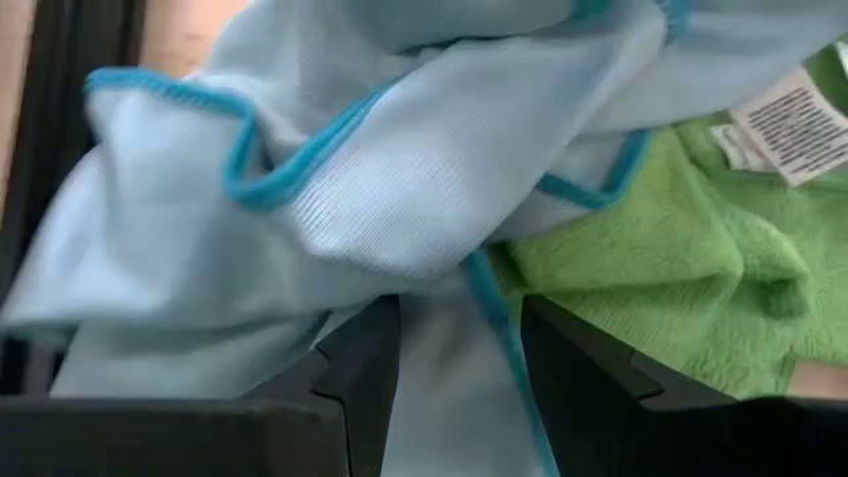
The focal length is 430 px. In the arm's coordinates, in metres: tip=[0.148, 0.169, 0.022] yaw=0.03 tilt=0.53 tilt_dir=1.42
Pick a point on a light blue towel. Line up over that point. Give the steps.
Light blue towel: at (398, 172)
Spot straight below the gripper: (461, 317)
Offset right in the picture ~ -0.018 m
Offset up in the picture ~ 0.031 m
Picture right, in the arm's axes = (cos(yaw), sin(yaw)) = (cos(0.03), sin(0.03)) = (1.000, 0.030)
Picture up, in the arm's axes = (-sin(yaw), cos(yaw)) = (-0.030, 1.000)
Move = offset right * picture right + offset up * picture up = -0.018 * (1.000, 0.030) + 0.031 * (-0.030, 1.000) = (-0.019, 0.030) m
Goal = tip + move = (0.148, 0.169) + (-0.019, 0.030) = (0.129, 0.199) m
Length of the move = sqrt((-0.019)**2 + 0.030**2) = 0.036 m
Lined up already (within 0.02 m)? 0.036 >= 0.02, so no
